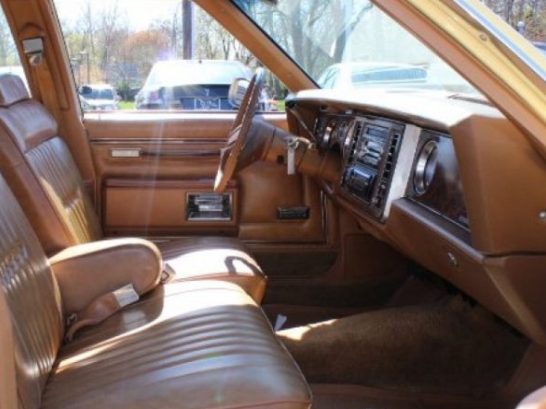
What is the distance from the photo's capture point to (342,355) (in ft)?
7.87

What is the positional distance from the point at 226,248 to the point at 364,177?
60 centimetres

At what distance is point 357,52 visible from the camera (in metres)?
2.88

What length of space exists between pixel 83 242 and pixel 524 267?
5.19ft

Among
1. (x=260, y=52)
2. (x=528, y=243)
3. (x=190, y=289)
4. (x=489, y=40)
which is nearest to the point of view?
(x=489, y=40)

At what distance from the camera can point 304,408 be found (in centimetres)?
142

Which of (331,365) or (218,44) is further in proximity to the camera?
(218,44)

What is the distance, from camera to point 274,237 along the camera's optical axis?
327 centimetres

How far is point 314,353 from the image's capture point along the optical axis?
2398 millimetres

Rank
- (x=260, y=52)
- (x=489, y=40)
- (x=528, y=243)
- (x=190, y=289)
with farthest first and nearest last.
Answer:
(x=260, y=52), (x=190, y=289), (x=528, y=243), (x=489, y=40)

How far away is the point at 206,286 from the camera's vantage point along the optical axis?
214 centimetres

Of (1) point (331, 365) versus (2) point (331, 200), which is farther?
(2) point (331, 200)

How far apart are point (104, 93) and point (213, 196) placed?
0.73 meters

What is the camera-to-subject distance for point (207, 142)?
3312 millimetres

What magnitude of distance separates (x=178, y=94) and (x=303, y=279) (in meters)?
1.07

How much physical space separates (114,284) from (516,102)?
132 centimetres

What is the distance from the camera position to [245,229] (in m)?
3.25

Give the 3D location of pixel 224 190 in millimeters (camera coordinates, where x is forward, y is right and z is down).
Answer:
(3237, -230, -67)

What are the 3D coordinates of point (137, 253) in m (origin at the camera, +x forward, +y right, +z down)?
(2.19, -0.44, 0.16)

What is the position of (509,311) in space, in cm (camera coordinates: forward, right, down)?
(189, 63, 29)

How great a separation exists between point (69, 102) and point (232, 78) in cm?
78

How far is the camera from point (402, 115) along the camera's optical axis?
2133 mm
